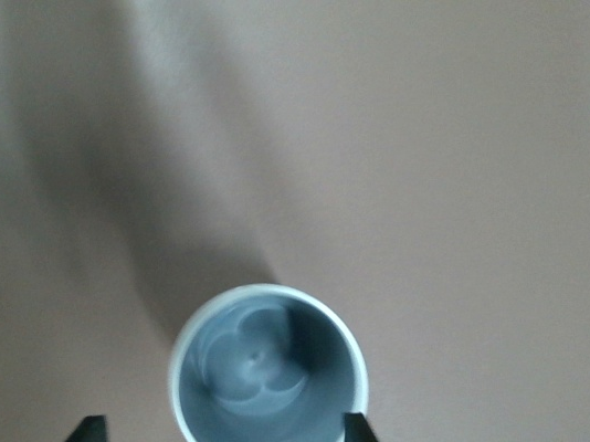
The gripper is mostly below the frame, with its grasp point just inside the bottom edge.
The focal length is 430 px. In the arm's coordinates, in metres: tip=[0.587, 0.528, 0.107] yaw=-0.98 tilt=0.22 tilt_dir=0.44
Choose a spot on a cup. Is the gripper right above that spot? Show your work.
Cup: pixel (267, 372)
Spot straight below the gripper: (230, 382)
Error right in the picture: about 0.023 m
Error up in the picture: about 0.005 m
Picture right, in the arm's axes = (cos(yaw), sin(yaw)) = (cos(-0.98), sin(-0.98)) = (0.557, -0.830)
Picture up, in the arm's axes = (-sin(yaw), cos(yaw)) = (0.830, 0.557)
Move = error right * picture right + error up * picture up = 0.023 * (0.557, -0.830) + 0.005 * (0.830, 0.557) = (0.017, -0.016) m
New position = tip + move = (0.587, 0.528) + (0.017, -0.016) = (0.604, 0.512) m
Length of the move = sqrt(0.017^2 + (-0.016)^2) = 0.023 m
Lined up (within 0.02 m)? 0.023 >= 0.02, so no
